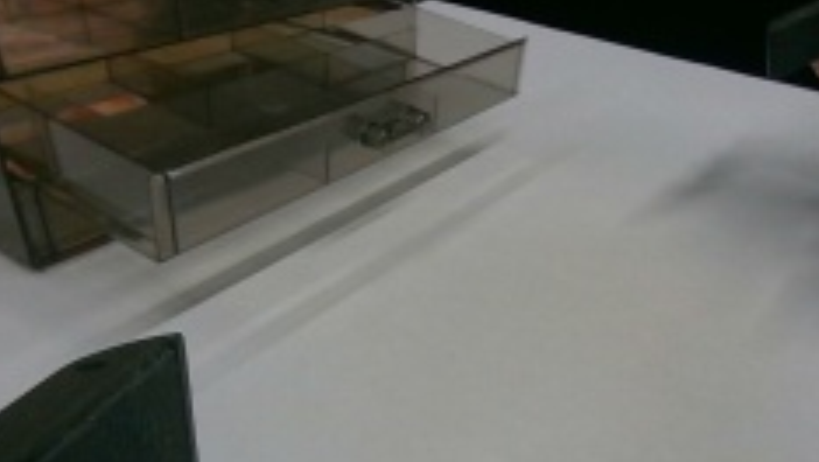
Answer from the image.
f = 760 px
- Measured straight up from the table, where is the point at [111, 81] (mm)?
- Approximately 63 mm
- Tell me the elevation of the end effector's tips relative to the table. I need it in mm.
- Approximately 95 mm
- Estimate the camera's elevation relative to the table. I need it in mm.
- Approximately 168 mm
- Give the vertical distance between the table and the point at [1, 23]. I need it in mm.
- Approximately 89 mm
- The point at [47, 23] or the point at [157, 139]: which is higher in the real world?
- The point at [47, 23]
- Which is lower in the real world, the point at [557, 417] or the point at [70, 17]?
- The point at [557, 417]
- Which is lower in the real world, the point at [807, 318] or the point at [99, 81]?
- The point at [807, 318]
